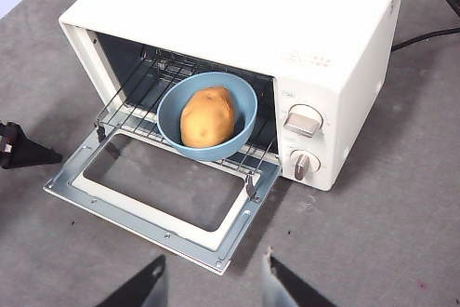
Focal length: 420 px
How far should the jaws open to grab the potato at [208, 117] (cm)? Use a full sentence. The estimated width of the potato at [208, 117] is 6.3 cm.
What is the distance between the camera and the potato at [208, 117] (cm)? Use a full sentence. Seen from the camera, the potato at [208, 117] lies at a depth of 47.3 cm.
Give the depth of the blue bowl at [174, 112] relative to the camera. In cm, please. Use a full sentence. From the viewpoint of this photo, the blue bowl at [174, 112] is 51.4 cm away.
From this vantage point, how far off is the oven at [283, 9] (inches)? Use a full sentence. Seen from the camera, the oven at [283, 9] lies at a depth of 17.7 in.
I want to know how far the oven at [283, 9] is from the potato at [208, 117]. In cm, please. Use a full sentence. Going straight from the oven at [283, 9] to the potato at [208, 117] covers 13.9 cm.
